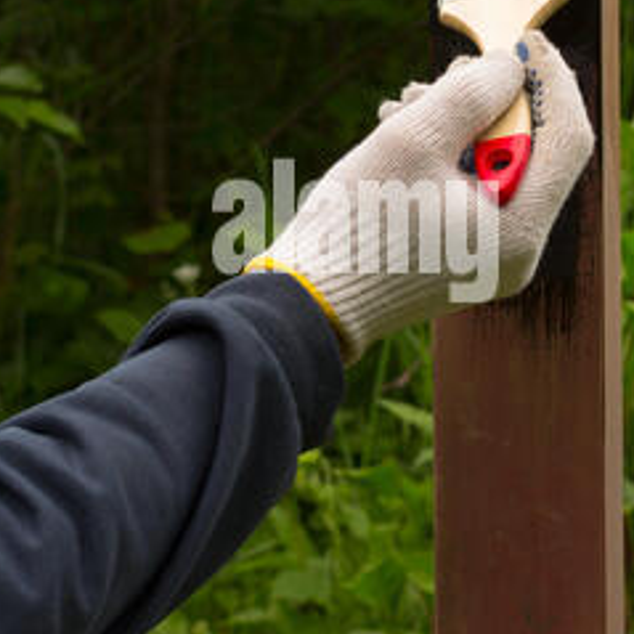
How far away does the brush handle seen at <505, 35> sit from the point where this was shot?
=> about 47.0 in
How far away does the white knit glove seen at <444, 205> sit from the point where this was shot?
=> about 43.5 in
The white knit glove seen at <444, 205> is how far from the brush handle seen at <505, 35>?
=> about 5.4 in
Can I get the width of the white knit glove seen at <444, 205>?
=> about 4.4 in
